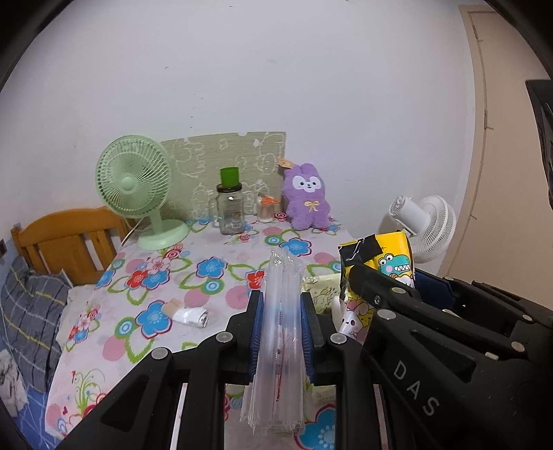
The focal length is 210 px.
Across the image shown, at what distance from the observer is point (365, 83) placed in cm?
55.8

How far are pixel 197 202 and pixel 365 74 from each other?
2.497 ft

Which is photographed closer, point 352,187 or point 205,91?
point 205,91

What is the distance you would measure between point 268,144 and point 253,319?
64.4 centimetres

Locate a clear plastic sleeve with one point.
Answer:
[280, 346]

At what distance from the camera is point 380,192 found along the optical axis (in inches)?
31.07

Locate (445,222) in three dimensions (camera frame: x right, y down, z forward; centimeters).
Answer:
(58.7, -6.8, 57.8)

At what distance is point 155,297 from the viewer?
37.6 centimetres

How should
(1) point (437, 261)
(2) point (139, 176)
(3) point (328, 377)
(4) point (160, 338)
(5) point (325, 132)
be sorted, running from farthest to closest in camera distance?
1. (1) point (437, 261)
2. (5) point (325, 132)
3. (2) point (139, 176)
4. (4) point (160, 338)
5. (3) point (328, 377)

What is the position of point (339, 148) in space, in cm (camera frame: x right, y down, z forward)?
(21.4, -32.6, 67.5)

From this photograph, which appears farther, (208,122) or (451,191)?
(451,191)

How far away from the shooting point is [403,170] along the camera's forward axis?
2.480ft

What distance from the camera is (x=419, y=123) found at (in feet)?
2.152

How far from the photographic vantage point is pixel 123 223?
603 mm

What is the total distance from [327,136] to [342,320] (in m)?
0.671

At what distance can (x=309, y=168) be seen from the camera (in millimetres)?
661

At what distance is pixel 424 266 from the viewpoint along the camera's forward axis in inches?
42.61

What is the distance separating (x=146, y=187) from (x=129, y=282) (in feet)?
0.742
